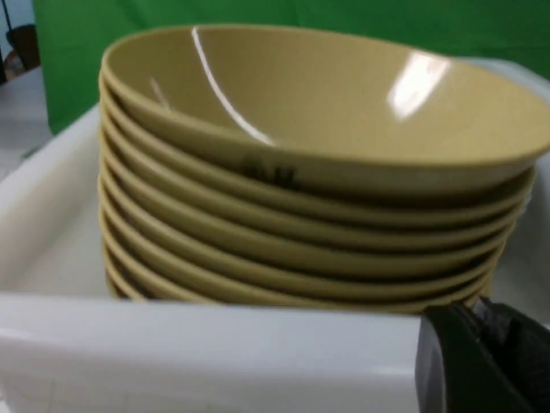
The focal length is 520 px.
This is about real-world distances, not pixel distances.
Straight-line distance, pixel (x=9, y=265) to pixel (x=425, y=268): 18.0 cm.
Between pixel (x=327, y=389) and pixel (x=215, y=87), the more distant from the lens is pixel (x=215, y=87).
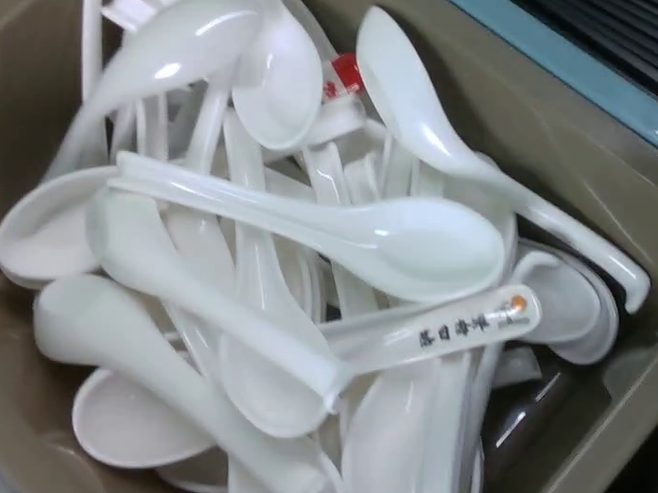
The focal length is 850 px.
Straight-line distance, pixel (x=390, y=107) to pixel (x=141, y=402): 14.7 cm.
